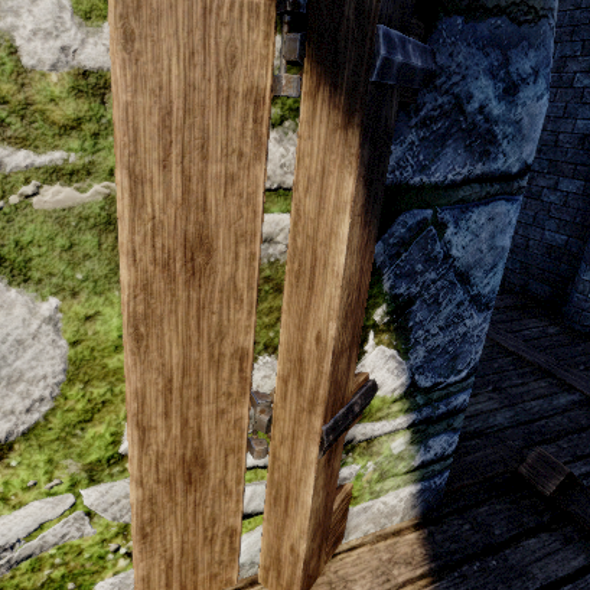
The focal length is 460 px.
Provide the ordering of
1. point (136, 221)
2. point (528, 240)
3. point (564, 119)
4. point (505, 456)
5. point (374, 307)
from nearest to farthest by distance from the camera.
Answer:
point (136, 221) < point (374, 307) < point (505, 456) < point (564, 119) < point (528, 240)

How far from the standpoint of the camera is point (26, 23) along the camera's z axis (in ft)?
3.11

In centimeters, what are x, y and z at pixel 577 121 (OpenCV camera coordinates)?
(369, -229, 623)

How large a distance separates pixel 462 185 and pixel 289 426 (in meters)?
1.06

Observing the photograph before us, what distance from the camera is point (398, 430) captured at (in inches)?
82.0

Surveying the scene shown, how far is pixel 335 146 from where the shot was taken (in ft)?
4.05

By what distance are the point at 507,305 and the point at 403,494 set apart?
5.06 m

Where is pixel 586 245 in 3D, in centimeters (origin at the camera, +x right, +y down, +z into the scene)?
(369, -64, 613)

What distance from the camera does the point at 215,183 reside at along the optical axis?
127 centimetres

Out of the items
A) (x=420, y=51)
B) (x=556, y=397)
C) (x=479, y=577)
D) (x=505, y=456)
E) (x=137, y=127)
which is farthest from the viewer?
(x=556, y=397)

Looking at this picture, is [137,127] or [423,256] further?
[423,256]

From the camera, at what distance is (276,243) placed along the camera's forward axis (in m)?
1.44

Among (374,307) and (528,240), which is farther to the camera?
(528,240)

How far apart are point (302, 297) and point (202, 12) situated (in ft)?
2.68

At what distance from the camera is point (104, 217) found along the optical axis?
3.86 feet

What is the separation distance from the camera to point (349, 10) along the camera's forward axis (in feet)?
3.65

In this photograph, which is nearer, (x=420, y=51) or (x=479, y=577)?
(x=420, y=51)

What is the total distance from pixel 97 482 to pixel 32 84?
3.92ft

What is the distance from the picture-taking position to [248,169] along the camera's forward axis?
1.29 metres

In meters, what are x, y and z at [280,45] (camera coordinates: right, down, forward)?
(-0.04, -0.67, 1.21)

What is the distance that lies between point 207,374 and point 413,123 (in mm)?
1052

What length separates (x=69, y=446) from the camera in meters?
1.39

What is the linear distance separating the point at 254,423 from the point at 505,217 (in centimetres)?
126
